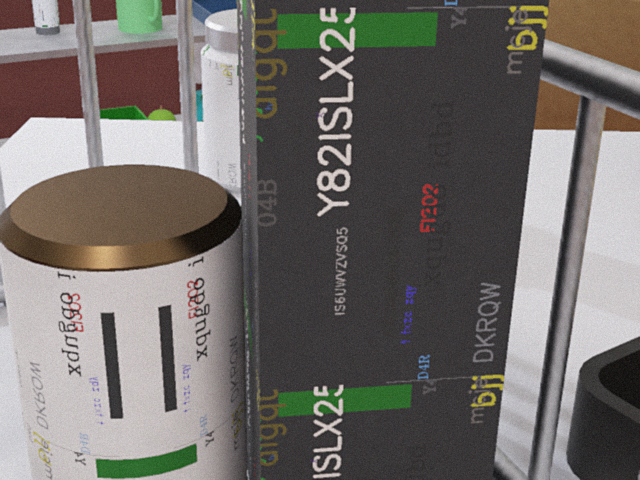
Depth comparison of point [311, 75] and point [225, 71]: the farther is point [225, 71].
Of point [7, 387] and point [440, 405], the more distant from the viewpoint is point [7, 387].
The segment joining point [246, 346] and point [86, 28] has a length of 7.2 inches.
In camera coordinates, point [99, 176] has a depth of 10.7 inches.
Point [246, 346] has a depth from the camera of 12.2 inches.
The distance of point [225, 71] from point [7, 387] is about 9.4 inches.
